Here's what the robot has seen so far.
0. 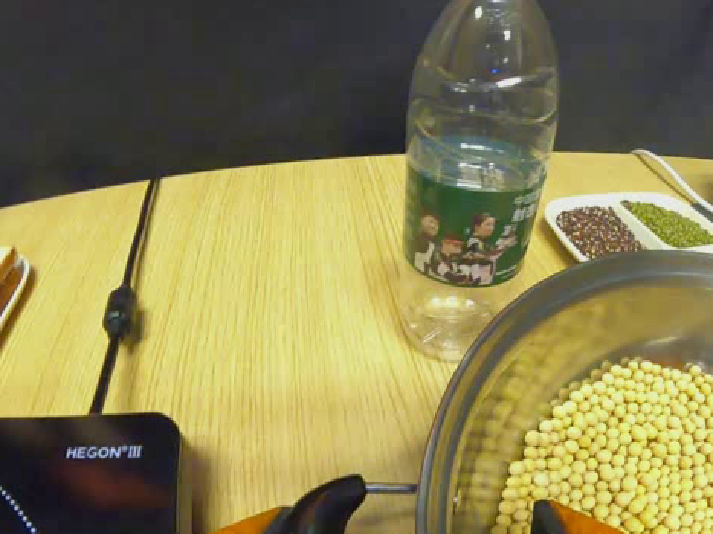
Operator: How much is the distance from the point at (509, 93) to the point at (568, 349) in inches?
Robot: about 4.4 in
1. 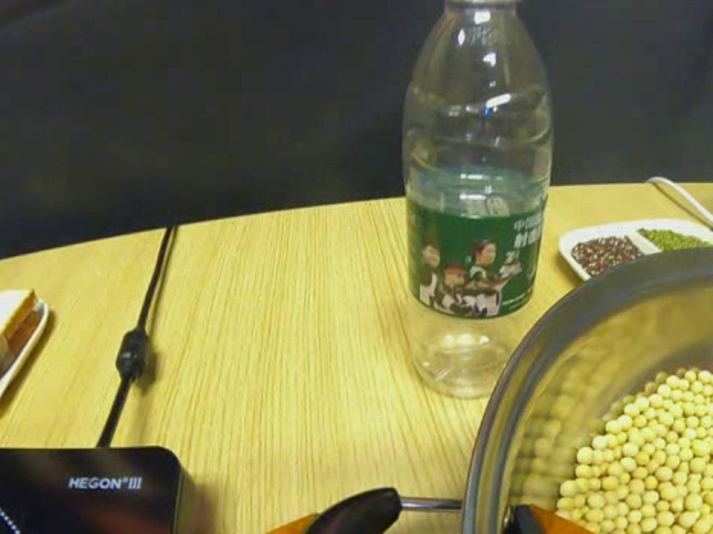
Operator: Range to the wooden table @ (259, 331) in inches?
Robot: about 10.6 in
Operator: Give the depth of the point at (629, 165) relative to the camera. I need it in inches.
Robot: about 17.7 in
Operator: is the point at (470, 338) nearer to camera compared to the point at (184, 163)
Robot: yes
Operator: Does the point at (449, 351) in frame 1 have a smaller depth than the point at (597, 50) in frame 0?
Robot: yes
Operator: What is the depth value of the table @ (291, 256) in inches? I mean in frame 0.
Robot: about 11.8 in
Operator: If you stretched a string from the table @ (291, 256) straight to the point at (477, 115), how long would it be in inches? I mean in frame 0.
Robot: about 7.0 in
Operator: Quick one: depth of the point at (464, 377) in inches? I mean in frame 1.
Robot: about 7.9 in
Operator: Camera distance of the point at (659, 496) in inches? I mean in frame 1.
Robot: about 5.6 in
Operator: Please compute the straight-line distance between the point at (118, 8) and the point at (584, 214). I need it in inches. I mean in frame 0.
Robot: about 17.5 in
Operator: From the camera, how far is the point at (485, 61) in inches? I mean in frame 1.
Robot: about 5.4 in
